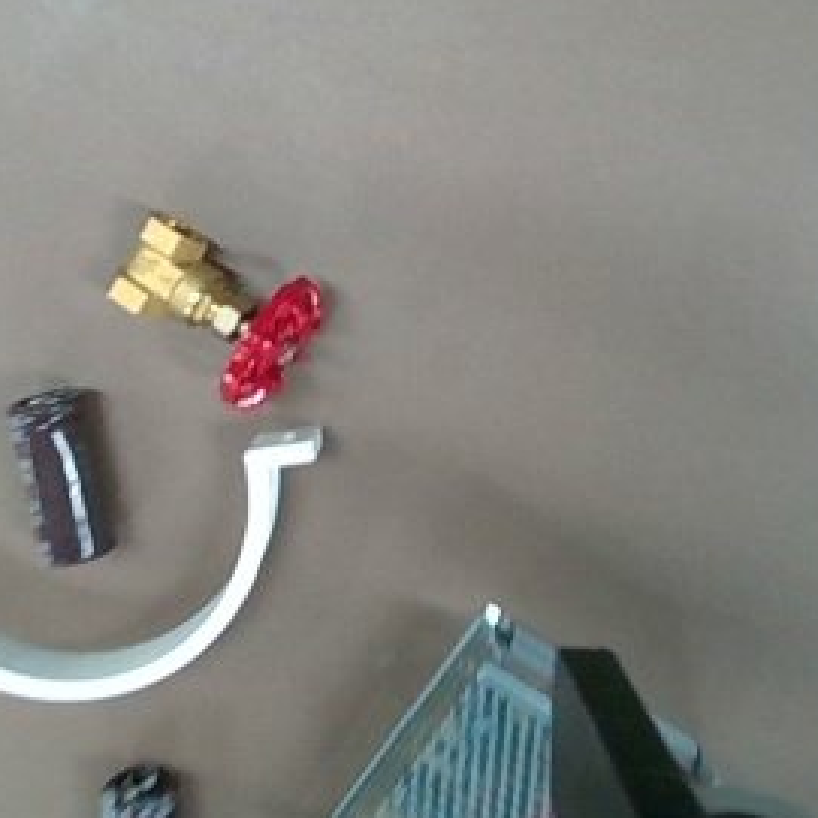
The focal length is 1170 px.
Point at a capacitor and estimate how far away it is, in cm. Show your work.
Location: (64, 481)
Edges: (48, 391), (83, 562)
Span in pixels = sqrt((83 - 48)^2 + (562 - 391)^2) = 175 px
Real span ≈ 6.5 cm
Depth = focal length * real span / span in pixels = 1170 * 6.5 / 175 = 43.5 cm
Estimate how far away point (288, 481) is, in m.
0.45
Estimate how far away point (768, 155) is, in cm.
41.4
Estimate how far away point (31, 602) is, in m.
0.47
